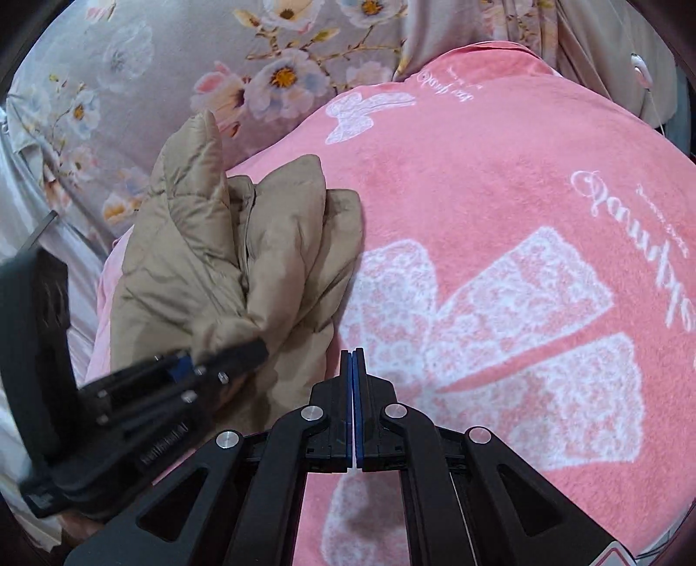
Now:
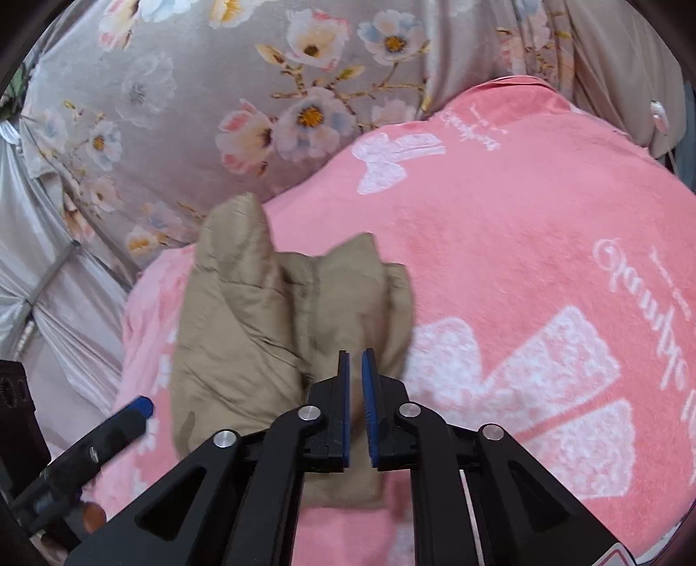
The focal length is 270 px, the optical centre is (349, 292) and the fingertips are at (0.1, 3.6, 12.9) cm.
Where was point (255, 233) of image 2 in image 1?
[206, 146]
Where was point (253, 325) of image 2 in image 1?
[195, 236]
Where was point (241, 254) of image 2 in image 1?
[190, 166]
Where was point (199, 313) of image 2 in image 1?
[144, 236]
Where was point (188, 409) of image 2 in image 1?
[128, 336]
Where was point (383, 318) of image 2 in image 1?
[319, 225]
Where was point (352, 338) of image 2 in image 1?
[280, 237]
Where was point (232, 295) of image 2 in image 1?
[178, 208]
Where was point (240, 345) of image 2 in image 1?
[183, 260]
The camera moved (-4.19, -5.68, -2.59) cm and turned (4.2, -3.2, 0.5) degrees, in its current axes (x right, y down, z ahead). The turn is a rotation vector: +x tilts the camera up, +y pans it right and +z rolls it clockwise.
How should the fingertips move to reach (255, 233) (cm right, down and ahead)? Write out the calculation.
In image 1: (206, 146)
Lens distortion: too large to triangulate
Depth by eye ~ 22.2 cm
Right of the camera ~ -8.2 cm
Down from the camera ~ -5.1 cm
From the fingertips = (right, down, depth) - fingertips = (-8.2, -5.1, 22.2) - (0.1, 3.6, 12.9) = (-8.3, -8.7, 9.3) cm
Between the fingers? no
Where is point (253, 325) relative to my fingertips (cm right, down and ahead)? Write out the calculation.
In image 1: (195, 236)
Lens distortion: too large to triangulate
Depth by eye ~ 20.6 cm
Right of the camera ~ -7.7 cm
Down from the camera ~ 2.7 cm
From the fingertips = (right, down, depth) - fingertips = (-7.7, 2.7, 20.6) - (0.1, 3.6, 12.9) = (-7.8, -0.9, 7.7) cm
Between the fingers? no
